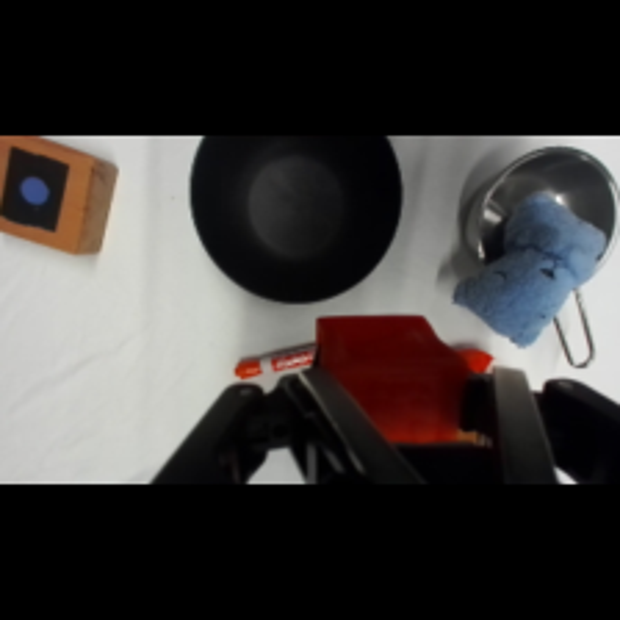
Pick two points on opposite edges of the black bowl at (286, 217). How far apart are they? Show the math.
Physical size ≈ 17.2 cm
Edge pixels: (195, 220), (397, 220)
Apparent size = 397 - 195 = 202 px
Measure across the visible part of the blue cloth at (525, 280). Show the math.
Physical size ≈ 11.8 cm
Edge pixels: (492, 325), (573, 217)
Apparent size = sqrt((573 - 492)^2 + (325 - 217)^2) = 135 px
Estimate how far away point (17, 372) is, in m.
0.356
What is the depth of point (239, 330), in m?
0.359
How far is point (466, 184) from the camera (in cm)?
34.1
